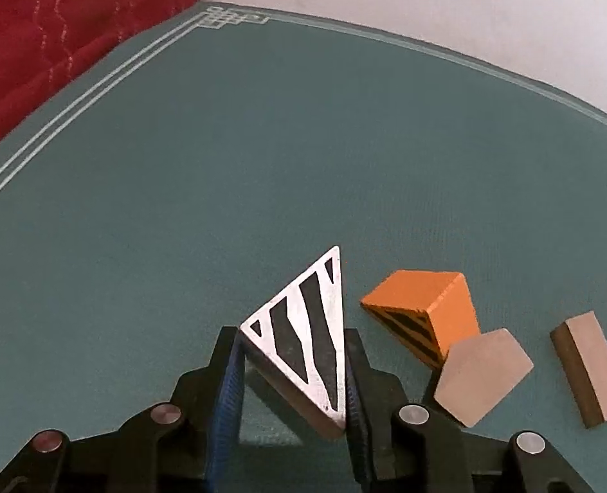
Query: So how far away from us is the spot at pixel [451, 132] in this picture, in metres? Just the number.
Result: 0.291
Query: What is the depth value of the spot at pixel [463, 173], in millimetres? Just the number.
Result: 257
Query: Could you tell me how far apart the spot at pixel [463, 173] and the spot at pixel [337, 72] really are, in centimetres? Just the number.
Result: 15.3
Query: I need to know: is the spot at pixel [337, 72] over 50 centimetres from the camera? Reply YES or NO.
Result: NO
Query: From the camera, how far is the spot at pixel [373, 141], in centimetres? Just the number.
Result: 26.8
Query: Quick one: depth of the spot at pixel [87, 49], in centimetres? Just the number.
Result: 29.6
